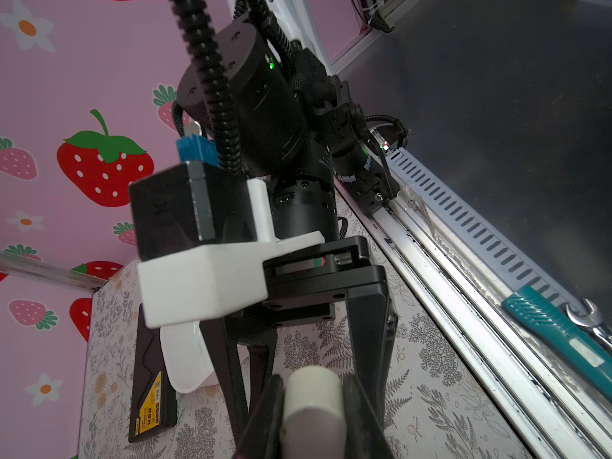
Ranking the spot at pixel (x=280, y=100) and the spot at pixel (x=511, y=311) by depth, the farther comes out as the spot at pixel (x=511, y=311).
Ranking the spot at pixel (x=604, y=55) and the spot at pixel (x=27, y=442) by depth, the farther comes out as the spot at pixel (x=27, y=442).
The camera is separated from the spot at pixel (x=129, y=23) by forty-seven centimetres.
When the spot at pixel (x=479, y=425) and the spot at pixel (x=30, y=149) are compared by distance to the camera, the closer is the spot at pixel (x=479, y=425).
The direct distance between the spot at pixel (x=27, y=442) and the spot at pixel (x=604, y=55) works out to one hundred fifteen centimetres.
